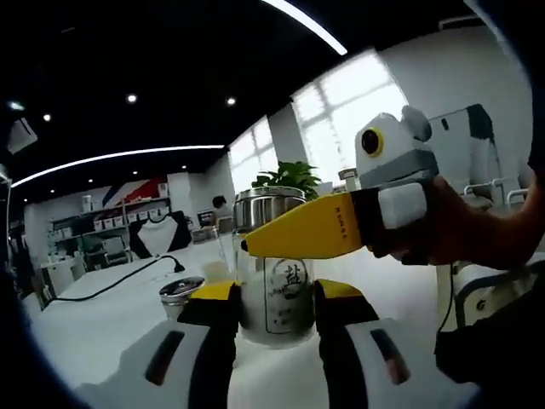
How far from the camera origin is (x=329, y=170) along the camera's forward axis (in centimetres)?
253.4

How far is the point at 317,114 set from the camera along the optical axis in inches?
98.40

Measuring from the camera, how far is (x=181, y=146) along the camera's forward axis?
3.255 m

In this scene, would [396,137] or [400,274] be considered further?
[400,274]

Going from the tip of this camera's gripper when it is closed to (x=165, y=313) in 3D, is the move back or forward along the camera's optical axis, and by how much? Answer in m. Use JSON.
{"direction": "forward", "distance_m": 0.089}

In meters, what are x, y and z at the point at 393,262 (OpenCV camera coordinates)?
(0.187, 0.095, 0.235)

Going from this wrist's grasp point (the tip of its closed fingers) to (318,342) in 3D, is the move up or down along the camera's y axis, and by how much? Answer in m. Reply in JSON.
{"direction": "down", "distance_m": 0.079}

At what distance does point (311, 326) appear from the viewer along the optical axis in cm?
8.3

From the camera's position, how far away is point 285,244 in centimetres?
6.8

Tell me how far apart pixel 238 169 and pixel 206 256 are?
413.7 cm

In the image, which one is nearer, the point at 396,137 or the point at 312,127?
the point at 396,137

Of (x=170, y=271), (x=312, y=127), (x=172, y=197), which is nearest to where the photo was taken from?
(x=170, y=271)

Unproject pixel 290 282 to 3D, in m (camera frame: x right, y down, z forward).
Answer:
(0.006, 0.038, 0.081)

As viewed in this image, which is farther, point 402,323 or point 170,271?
point 170,271

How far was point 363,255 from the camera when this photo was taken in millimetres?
310

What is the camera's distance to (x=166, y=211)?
4254 millimetres

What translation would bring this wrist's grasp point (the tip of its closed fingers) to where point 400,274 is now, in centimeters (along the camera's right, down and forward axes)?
(17.1, 4.8, 6.6)

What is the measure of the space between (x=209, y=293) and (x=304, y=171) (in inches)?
36.57

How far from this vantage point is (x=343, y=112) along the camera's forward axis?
2185 millimetres

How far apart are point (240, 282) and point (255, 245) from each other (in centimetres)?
3.6

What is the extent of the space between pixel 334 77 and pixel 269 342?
116.96 inches

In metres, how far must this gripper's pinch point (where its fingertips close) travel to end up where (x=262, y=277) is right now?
0.045

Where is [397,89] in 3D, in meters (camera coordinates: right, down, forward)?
(1.496, -1.435, 1.535)

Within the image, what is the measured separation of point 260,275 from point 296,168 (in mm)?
913

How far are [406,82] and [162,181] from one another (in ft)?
19.580

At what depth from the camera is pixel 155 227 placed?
1.011 meters

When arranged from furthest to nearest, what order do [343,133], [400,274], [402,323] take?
[343,133] → [400,274] → [402,323]
